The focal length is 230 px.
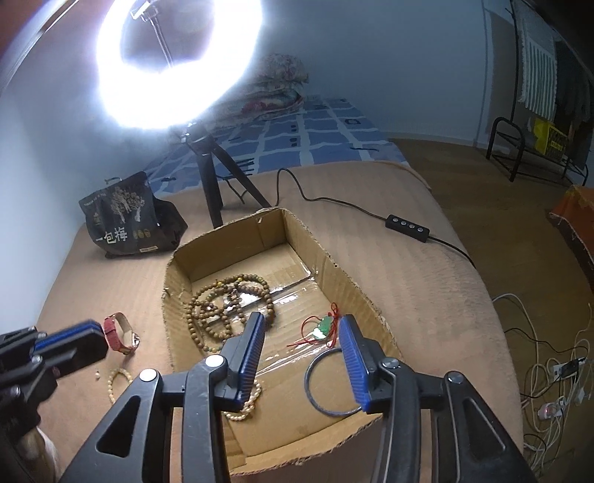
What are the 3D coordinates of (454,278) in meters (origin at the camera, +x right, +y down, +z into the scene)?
(0.208, 0.027, 0.254)

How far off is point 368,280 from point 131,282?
0.39m

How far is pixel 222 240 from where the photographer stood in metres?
0.29

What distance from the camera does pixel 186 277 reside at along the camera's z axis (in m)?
0.29

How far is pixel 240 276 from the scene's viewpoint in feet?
0.94

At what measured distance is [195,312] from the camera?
0.25 m

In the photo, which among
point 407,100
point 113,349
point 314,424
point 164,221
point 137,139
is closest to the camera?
point 314,424

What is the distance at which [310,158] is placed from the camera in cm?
54.2

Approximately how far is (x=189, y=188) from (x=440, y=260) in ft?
1.89

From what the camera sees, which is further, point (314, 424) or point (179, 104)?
point (179, 104)

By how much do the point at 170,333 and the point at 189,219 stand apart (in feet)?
0.95

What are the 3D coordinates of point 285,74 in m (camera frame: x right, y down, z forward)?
(-0.055, -0.758, 0.719)

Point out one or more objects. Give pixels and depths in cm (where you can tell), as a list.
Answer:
- small pale bead bracelet [118, 383]
- red cord [335, 323]
- dark printed bag [126, 219]: 32.8 cm
- black tripod [219, 186]
- dark bangle [329, 383]
- glaring ring light [111, 93]

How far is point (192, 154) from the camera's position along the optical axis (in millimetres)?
732

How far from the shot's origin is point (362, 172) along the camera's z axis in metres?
0.45

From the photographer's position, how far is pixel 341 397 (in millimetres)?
182

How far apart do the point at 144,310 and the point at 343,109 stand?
1137 millimetres

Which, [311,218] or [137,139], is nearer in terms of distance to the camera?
[311,218]
